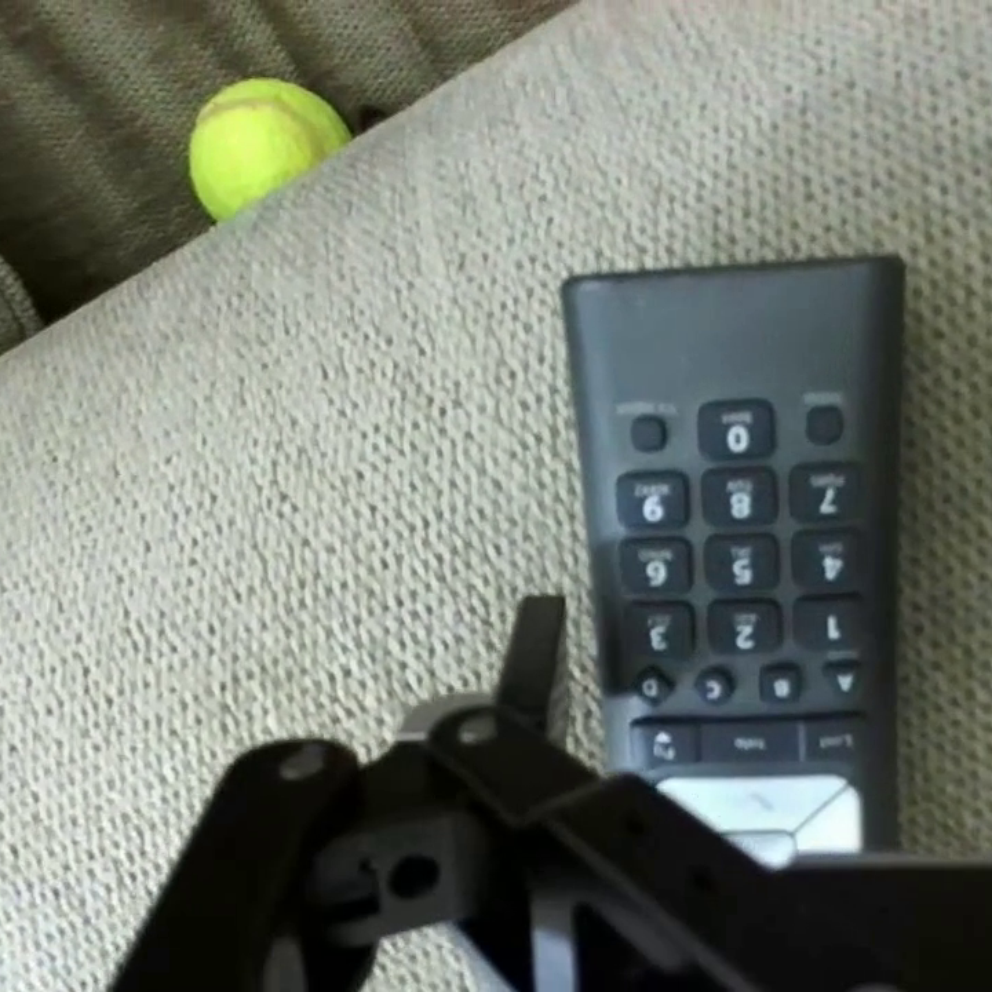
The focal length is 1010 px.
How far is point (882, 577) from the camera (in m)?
0.15
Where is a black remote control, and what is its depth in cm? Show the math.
Location: (736, 553)
Endpoints: (592, 576), (895, 556)
Apparent size = sqrt((895 - 592)**2 + (576 - 556)**2) = 304 px
Actual size ~ 4.4 cm
Distance = focal length * actual size / apparent size = 1010 * 4.4 / 304 = 14.6 cm
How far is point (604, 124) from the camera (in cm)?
19.6
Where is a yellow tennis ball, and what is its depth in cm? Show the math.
Location: (263, 148)
Endpoints: (189, 177), (319, 96)
Apparent size = sqrt((319 - 189)**2 + (177 - 96)**2) = 153 px
Actual size ~ 5.5 cm
Distance = focal length * actual size / apparent size = 1010 * 5.5 / 153 = 36.3 cm
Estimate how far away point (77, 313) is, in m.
0.27
